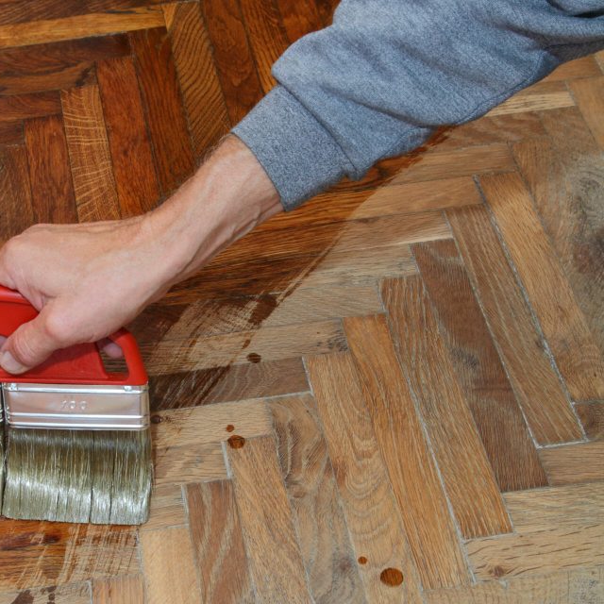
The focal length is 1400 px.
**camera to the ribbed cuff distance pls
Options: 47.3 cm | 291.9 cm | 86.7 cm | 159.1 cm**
86.7 cm

